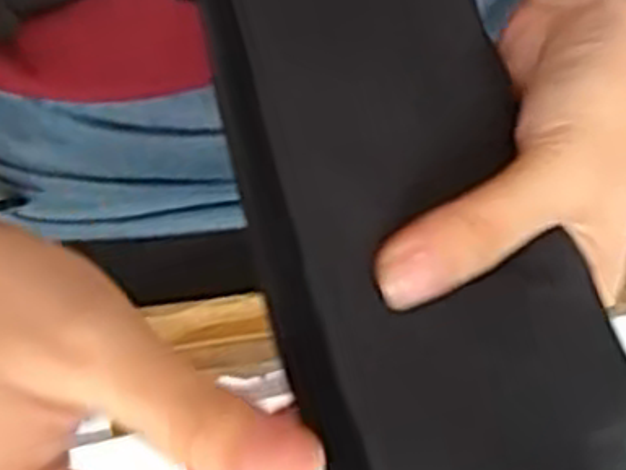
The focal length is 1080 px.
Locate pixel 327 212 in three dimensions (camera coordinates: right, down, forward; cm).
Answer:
(0.4, -0.5, 25.5)

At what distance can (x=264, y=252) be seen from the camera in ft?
0.847

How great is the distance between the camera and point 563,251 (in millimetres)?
284

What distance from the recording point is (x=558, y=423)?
0.798ft

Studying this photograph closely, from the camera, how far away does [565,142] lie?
269mm

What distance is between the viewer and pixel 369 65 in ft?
0.938

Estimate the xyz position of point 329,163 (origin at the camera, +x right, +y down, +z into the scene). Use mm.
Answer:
(5, -17, 261)

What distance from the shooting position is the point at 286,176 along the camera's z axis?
0.835ft

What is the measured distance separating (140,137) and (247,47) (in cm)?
15.6

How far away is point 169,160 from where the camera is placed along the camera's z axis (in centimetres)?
43.5

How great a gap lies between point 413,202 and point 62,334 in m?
0.087

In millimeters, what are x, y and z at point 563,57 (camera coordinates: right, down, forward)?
(69, -49, 290)

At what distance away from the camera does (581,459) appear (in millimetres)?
239

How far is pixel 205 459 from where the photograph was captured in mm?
223
